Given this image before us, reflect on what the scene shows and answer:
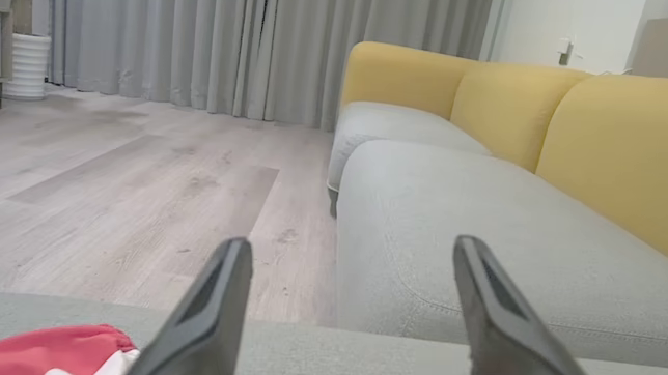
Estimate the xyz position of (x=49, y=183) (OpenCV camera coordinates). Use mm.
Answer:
(-941, -12, 1693)

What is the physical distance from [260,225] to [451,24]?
2507 mm

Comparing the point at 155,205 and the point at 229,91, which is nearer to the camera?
the point at 155,205

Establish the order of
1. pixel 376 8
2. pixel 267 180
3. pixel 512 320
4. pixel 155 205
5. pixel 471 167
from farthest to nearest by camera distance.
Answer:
pixel 376 8
pixel 267 180
pixel 155 205
pixel 471 167
pixel 512 320

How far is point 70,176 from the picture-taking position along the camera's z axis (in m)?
1.791

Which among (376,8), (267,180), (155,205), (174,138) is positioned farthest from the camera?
(376,8)

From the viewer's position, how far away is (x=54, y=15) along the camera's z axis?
3474 millimetres

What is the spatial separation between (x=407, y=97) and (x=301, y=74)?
1.083 metres

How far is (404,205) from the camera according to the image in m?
0.900

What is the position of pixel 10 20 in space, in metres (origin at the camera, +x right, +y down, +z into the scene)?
(-1.598, -0.829, 2.552)

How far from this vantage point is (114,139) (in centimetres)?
242.8

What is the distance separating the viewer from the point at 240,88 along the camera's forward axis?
3619mm

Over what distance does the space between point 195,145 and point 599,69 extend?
6.070ft

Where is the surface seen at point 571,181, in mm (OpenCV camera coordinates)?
(660, -16, 1396)

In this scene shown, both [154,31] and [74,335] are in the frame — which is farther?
[154,31]

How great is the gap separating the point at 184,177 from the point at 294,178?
48.0 centimetres

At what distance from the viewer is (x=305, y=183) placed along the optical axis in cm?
222.7

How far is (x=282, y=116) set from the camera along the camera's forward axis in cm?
368.3

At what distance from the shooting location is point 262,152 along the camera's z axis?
104.46 inches

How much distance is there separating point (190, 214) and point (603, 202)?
46.90 inches

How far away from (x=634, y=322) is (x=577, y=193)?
81.3 centimetres

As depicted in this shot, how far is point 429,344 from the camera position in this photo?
0.423 meters
